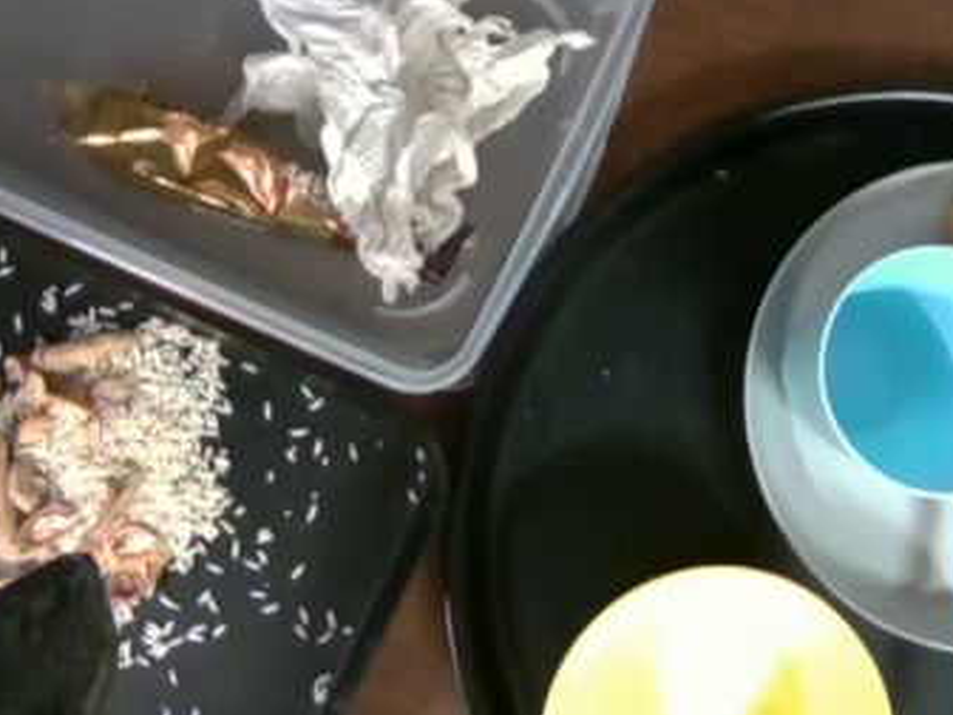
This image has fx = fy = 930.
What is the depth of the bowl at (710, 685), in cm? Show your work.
Actual size ≈ 10.9 cm
Edge pixels: (557, 673), (880, 673)
Size in pixels = 880 - 557 = 323 px
Depth = focal length × actual size / size in pixels = 930 × 10.9 / 323 = 31.4 cm
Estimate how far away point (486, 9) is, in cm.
37.8
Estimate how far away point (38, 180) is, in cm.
36.2
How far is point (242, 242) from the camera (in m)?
0.358
